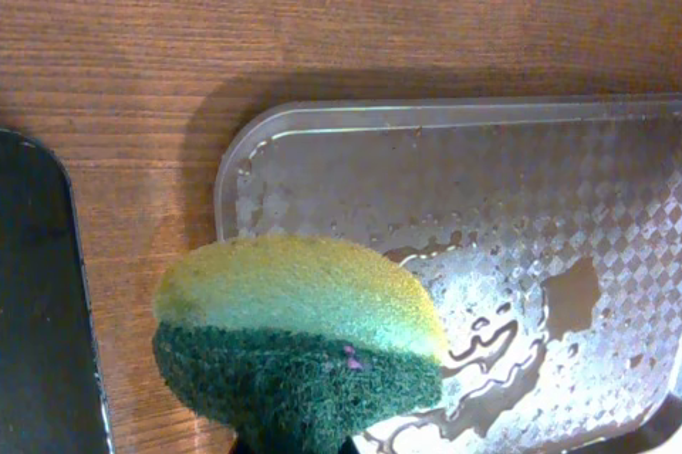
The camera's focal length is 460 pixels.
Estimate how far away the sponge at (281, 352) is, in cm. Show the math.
Physical span: about 4.4 cm
Opposite edges: (201, 415), (395, 264)
Apparent span = sqrt((395 - 201)^2 + (415 - 264)^2) = 246 px
Depth = focal length * physical span / apparent span = 460 * 4.4 / 246 = 8.2 cm
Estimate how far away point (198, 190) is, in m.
0.241
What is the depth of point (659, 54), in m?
0.316
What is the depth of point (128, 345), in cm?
25.1
